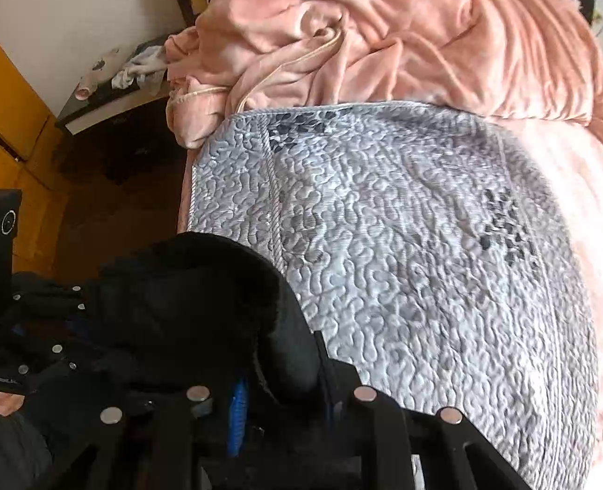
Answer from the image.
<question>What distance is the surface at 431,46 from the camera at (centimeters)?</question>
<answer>About 39.1 cm.</answer>
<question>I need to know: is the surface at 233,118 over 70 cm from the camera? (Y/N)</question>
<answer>N.</answer>
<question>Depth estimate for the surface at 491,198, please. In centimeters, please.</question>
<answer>About 44.3 cm.</answer>
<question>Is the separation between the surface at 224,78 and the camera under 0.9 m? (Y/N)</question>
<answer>Y.</answer>
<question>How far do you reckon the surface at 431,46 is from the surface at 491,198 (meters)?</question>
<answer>About 0.299 m.</answer>
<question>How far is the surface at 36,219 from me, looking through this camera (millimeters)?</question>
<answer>About 896 mm.</answer>
